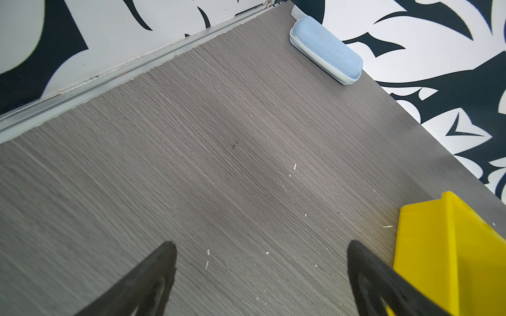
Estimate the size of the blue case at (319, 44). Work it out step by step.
Physical size ≈ 17.2 cm
Edge pixels: (294, 24), (359, 77)
Size in pixels = sqrt((359 - 294)^2 + (77 - 24)^2) = 84 px
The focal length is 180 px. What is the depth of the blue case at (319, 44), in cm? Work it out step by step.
Distance from the camera = focal length * physical size / size in pixels = 180 * 17.2 / 84 = 36.9 cm
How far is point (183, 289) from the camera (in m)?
0.170
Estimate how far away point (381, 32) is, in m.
0.430
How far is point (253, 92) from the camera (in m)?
0.301
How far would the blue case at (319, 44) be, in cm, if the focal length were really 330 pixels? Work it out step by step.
Distance from the camera = focal length * physical size / size in pixels = 330 * 17.2 / 84 = 67.6 cm
